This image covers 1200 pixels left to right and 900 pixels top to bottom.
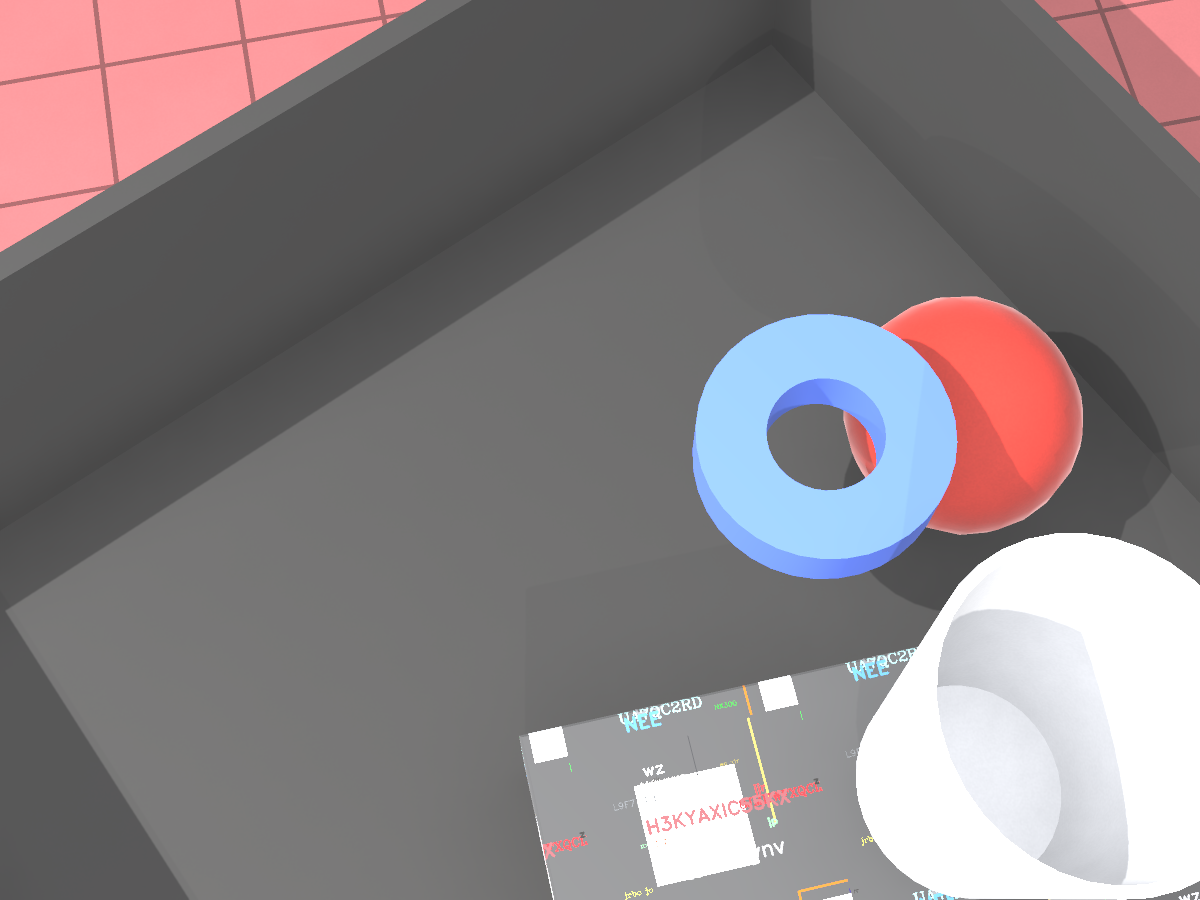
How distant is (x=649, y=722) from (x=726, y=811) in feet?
0.106

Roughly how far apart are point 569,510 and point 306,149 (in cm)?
13.9

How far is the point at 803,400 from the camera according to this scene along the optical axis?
0.517 metres

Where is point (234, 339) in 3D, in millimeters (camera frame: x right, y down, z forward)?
(-113, -34, 576)

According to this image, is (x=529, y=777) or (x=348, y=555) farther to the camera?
(x=348, y=555)

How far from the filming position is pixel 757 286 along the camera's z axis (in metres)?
0.610

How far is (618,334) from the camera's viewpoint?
0.603 m

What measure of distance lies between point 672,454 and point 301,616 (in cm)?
12.6

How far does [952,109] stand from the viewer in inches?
22.38

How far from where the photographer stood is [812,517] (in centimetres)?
49.0

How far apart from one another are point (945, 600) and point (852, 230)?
0.131 meters

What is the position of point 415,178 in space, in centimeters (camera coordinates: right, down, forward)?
(-5.6, -8.3, 56.9)

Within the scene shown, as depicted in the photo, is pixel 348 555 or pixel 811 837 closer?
pixel 811 837

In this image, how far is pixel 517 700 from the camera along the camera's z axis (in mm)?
555

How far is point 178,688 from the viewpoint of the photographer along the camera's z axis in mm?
557

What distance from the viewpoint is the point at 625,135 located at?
24.92 inches

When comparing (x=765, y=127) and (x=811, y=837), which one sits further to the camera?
(x=765, y=127)
